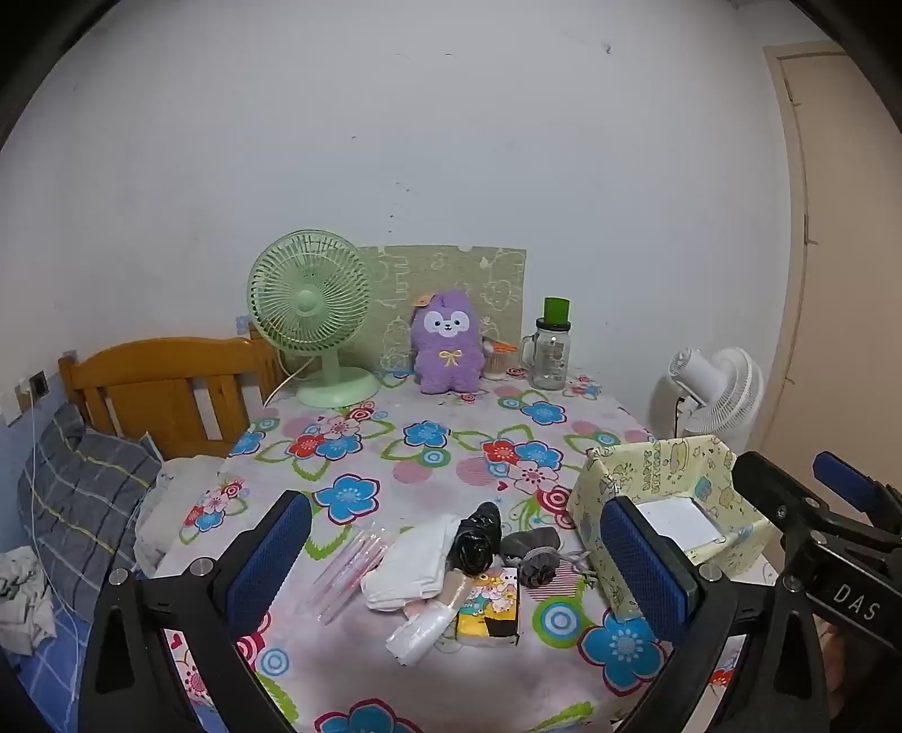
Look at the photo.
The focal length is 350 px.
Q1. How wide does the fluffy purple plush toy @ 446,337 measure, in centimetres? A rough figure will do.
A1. 14 centimetres.

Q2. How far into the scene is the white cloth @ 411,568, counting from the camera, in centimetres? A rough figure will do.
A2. 24 centimetres.

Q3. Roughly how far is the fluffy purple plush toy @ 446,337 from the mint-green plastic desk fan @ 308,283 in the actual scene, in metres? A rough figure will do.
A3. 0.29 metres.

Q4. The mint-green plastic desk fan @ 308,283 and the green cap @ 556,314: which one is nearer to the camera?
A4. The mint-green plastic desk fan.

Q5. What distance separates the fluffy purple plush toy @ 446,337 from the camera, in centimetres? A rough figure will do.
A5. 68 centimetres.

